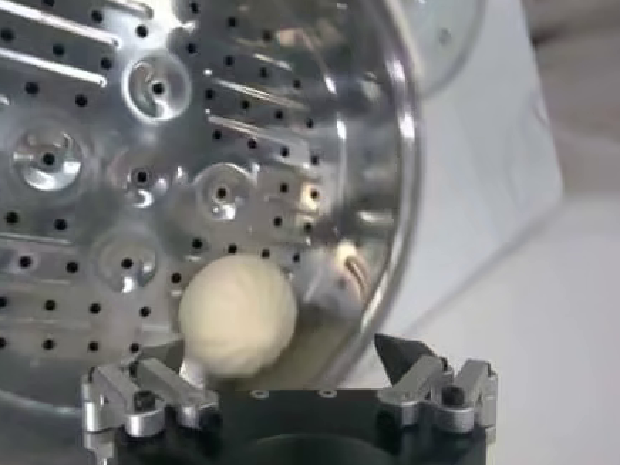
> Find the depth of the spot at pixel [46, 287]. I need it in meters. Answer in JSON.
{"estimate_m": 0.245}
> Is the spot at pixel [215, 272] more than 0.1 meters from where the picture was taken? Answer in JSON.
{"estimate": true}
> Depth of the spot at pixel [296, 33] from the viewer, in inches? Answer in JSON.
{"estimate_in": 11.9}
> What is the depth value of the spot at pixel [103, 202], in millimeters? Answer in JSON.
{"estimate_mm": 255}
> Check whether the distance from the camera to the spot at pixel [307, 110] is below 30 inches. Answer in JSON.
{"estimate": true}
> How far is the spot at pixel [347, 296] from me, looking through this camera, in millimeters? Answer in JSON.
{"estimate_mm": 319}
